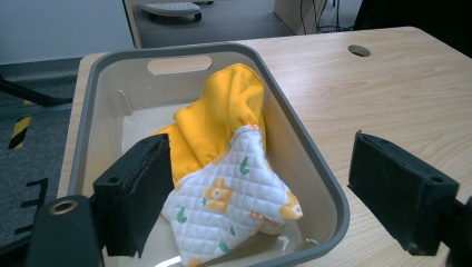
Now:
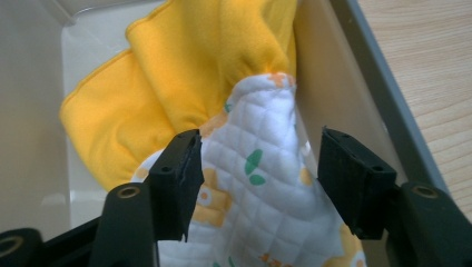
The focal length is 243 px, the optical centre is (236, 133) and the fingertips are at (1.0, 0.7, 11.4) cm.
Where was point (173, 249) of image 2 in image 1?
[194, 232]
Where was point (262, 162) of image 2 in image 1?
[248, 162]
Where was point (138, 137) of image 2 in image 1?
[178, 167]
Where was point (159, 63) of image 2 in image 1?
[192, 129]
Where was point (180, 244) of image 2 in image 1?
[199, 227]
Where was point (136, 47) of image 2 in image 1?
[179, 122]
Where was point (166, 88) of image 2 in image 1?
[195, 141]
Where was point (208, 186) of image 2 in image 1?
[219, 187]
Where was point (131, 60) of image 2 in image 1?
[174, 129]
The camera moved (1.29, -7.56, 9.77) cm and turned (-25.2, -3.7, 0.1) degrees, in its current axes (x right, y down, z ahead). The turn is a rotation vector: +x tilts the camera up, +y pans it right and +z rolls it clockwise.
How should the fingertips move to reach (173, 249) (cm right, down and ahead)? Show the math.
In image 1: (194, 232)
Lens distortion: small
With the camera's turn undone = (194, 232) rotated by (25.2, 3.7, -0.1) degrees = (213, 120)
Shift in y = 120 - 249 = -129 px
Pixels from centre = 120 - 133 = -13 px
Depth = (focal length · move down - pixels from centre · move ahead) / shift = (243 · (-7.56) - (-13) · 9.77) / (-129) = (-1837.08 - (-127.01)) / (-129) = -1710.07 / (-129) = 13.3 cm
Right of the camera = (x - centre x) · depth / focal length = (173 - 236) · 13.3 / 243 = -3.4 cm
Down from the camera = (y - centre y) · depth / focal length = (249 - 133) · 13.3 / 243 = 6.3 cm
From the fingertips = (right, down, depth) - fingertips = (-3.4, 6.3, 13.3) - (1.0, 0.7, 11.4) = (-4.4, 5.6, 1.9) cm
Between the fingers? no
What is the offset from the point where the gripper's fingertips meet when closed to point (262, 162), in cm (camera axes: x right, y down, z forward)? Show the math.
In image 1: (248, 162)
Lens distortion: small
With the camera's turn undone = (248, 162) rotated by (25.2, 3.7, -0.1) degrees = (265, 52)
Shift in y = 52 - 162 = -110 px
Pixels from centre = 52 - 133 = -81 px
Depth = (focal length · move down - pixels from centre · move ahead) / shift = (243 · (-7.56) - (-81) · 9.77) / (-110) = (-1837.08 - (-791.37)) / (-110) = -1045.71 / (-110) = 9.5 cm
Right of the camera = (x - centre x) · depth / focal length = (262 - 236) · 9.5 / 243 = 1.0 cm
Down from the camera = (y - centre y) · depth / focal length = (162 - 133) · 9.5 / 243 = 1.1 cm
From the fingertips = (right, down, depth) - fingertips = (1.0, 1.1, 9.5) - (1.0, 0.7, 11.4) = (0.0, 0.4, -1.9) cm
Between the fingers? yes
